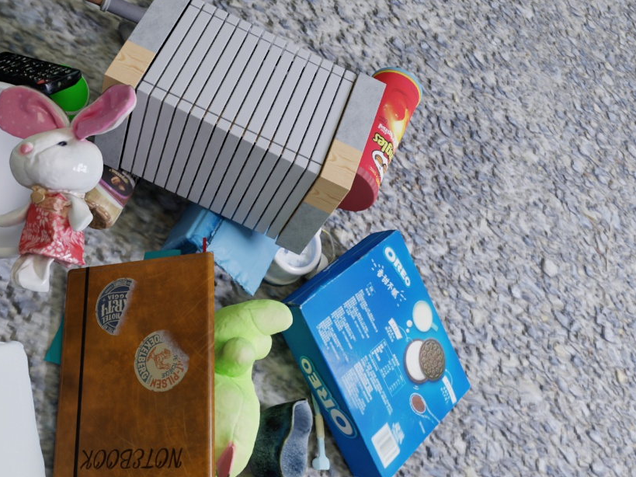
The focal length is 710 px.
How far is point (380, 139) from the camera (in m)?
0.948
